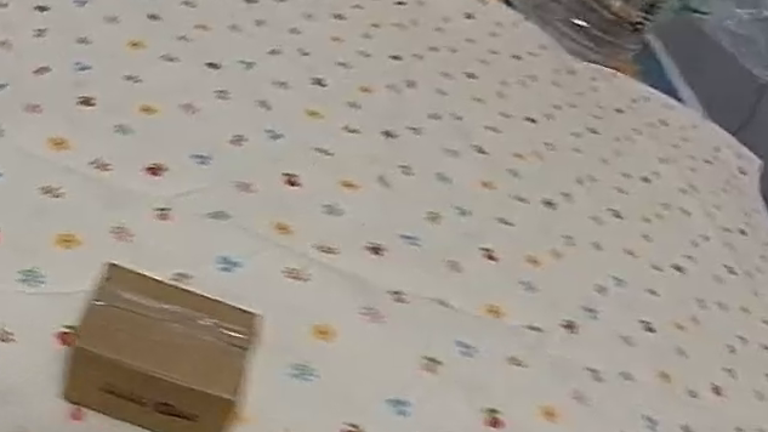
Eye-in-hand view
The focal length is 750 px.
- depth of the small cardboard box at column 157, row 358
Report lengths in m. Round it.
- 0.19 metres
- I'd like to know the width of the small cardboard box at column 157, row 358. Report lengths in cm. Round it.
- 4 centimetres
